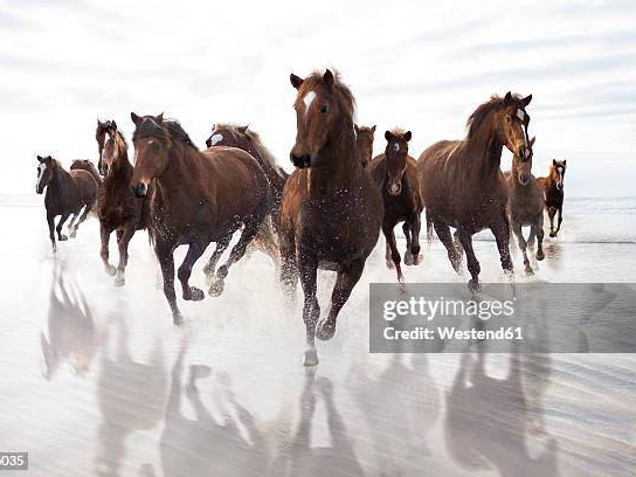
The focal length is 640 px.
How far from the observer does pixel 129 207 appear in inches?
366

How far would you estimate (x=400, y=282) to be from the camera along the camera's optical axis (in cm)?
847

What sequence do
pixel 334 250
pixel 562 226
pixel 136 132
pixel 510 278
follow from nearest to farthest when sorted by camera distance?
pixel 334 250 < pixel 136 132 < pixel 510 278 < pixel 562 226

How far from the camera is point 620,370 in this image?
510 cm

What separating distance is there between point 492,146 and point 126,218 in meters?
5.23

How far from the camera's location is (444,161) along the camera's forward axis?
29.2ft

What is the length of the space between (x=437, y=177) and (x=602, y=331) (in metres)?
3.34

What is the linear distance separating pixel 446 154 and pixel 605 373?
4.70m

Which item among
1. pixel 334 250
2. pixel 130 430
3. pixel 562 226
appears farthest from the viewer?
pixel 562 226

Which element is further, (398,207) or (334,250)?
(398,207)

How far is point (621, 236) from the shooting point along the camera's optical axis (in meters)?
20.6

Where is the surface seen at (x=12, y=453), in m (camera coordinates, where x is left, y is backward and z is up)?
(1.64, -3.40, -1.15)

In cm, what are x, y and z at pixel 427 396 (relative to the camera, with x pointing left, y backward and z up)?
(-77, -450, -111)

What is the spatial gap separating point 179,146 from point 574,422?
474 cm

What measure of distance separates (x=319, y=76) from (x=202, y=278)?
6.66 m

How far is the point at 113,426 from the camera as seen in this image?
3826mm

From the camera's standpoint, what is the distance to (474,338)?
6.27 m

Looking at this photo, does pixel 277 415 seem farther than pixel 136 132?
No

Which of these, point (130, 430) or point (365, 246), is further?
point (365, 246)

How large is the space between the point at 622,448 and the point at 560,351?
2209mm

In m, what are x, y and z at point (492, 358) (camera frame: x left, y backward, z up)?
(-1.51, -5.55, -1.03)

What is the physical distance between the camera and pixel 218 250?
865cm

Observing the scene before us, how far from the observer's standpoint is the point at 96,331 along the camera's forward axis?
654 cm
